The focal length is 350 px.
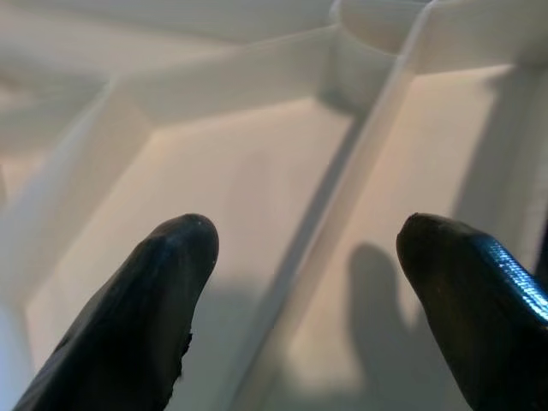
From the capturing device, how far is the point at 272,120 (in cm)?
16.5

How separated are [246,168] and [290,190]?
0.029 metres

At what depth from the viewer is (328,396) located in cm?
10.1

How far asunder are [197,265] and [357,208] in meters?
0.065

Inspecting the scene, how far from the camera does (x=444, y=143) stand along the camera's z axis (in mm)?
129

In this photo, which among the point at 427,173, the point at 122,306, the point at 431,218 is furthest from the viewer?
the point at 427,173

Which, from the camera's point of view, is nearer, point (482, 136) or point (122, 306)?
point (122, 306)

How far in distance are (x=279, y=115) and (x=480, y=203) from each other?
0.312 feet

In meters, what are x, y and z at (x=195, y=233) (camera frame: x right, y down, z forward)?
(-0.020, 0.007, 0.085)

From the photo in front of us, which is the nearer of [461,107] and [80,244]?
[461,107]

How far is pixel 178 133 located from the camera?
19.9cm

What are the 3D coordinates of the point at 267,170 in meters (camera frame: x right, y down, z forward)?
(-0.005, -0.016, 0.163)

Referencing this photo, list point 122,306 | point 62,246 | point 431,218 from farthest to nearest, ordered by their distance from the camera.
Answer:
point 62,246 → point 431,218 → point 122,306

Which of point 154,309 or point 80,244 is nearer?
point 154,309

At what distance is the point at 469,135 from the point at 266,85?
0.270 ft

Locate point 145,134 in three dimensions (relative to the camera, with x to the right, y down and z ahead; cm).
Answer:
(-7.7, -4.1, 19.9)

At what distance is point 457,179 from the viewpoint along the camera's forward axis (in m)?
0.122

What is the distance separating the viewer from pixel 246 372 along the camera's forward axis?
0.346ft

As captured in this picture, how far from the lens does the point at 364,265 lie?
11.3cm

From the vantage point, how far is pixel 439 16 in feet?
0.453

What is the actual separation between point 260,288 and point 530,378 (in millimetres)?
79

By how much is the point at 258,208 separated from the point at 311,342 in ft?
0.211

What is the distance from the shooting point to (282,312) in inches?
4.19
